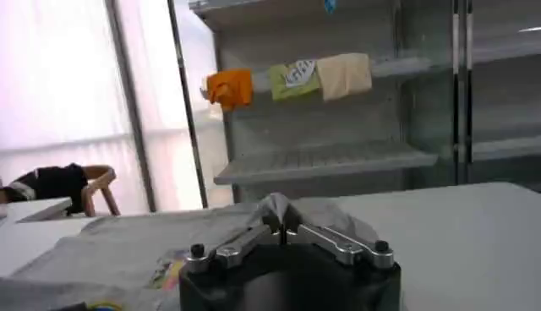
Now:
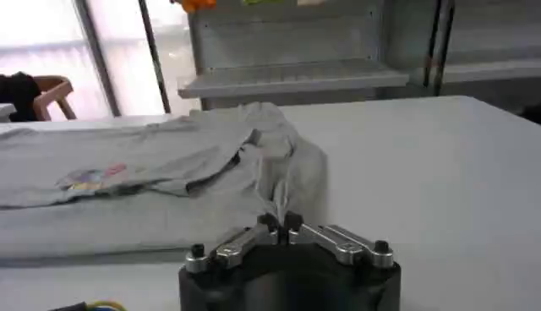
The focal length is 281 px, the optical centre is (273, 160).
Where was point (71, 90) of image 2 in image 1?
[114, 177]
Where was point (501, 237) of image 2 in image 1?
out of view
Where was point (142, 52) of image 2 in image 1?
[180, 144]
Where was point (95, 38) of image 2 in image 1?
[139, 130]
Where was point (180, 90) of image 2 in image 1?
[215, 178]
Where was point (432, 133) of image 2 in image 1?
[484, 228]
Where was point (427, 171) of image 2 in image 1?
[494, 277]
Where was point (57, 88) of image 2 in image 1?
[102, 177]
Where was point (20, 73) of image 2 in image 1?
[73, 164]
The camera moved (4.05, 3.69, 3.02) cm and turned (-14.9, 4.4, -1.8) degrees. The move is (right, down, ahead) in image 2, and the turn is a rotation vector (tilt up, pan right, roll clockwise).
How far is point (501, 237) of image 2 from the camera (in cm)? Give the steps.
Match in image 1: out of view, so can't triangulate
Estimated depth ≈ 21.9 cm
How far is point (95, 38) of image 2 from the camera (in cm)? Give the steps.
Match in image 1: (139, 130)
Lens distortion: small
Corrected for the turn = (139, 130) rotated by (14.9, -4.4, 1.8) degrees = (103, 44)
Disparity in x = 103 - 95 = 8 px, too small to triangulate
Estimated depth ≈ 165.1 cm
